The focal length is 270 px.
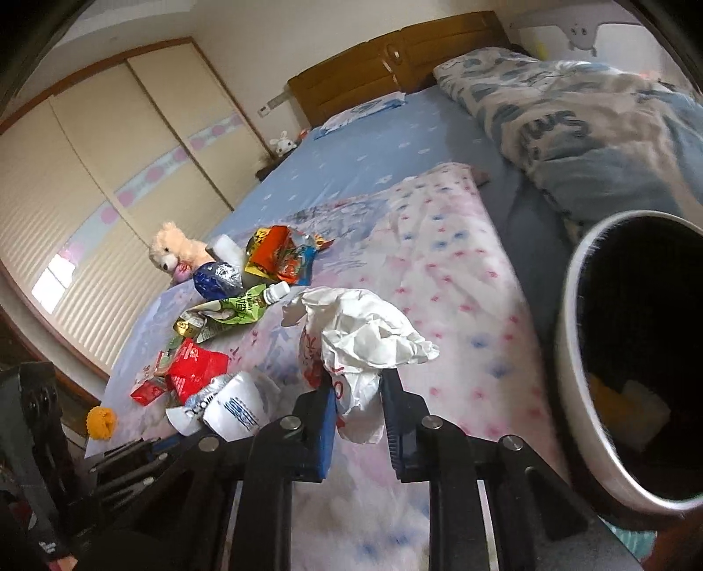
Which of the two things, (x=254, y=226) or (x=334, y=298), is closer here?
(x=334, y=298)

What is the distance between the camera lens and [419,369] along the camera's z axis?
15.7cm

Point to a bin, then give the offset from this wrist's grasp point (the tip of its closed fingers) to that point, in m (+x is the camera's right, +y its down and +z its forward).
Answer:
(571, 352), offset (0.102, -0.012, -0.031)

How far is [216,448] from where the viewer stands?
6.1cm

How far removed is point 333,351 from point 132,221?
1.795m

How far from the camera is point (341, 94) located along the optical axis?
1.687m

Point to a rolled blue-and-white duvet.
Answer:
(571,110)

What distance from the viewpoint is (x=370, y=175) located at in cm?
65.8

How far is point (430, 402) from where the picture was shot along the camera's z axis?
5.48 inches

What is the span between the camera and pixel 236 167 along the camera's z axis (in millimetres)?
1949

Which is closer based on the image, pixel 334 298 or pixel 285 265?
pixel 334 298

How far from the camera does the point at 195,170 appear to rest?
5.246 feet

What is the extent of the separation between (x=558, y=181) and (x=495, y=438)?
0.262 metres

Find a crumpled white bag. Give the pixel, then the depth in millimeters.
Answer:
[364,333], 108 millimeters

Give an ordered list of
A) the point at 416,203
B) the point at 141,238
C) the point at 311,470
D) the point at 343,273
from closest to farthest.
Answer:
the point at 311,470 → the point at 343,273 → the point at 416,203 → the point at 141,238

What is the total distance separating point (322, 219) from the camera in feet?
1.248

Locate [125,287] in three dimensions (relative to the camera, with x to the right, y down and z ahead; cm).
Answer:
(-132.1, -8.3, 112.1)

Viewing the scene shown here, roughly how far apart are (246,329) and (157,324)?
380 mm

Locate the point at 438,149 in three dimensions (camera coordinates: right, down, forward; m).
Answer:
(0.210, -0.394, 0.600)

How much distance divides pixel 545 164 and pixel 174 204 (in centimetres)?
197.7
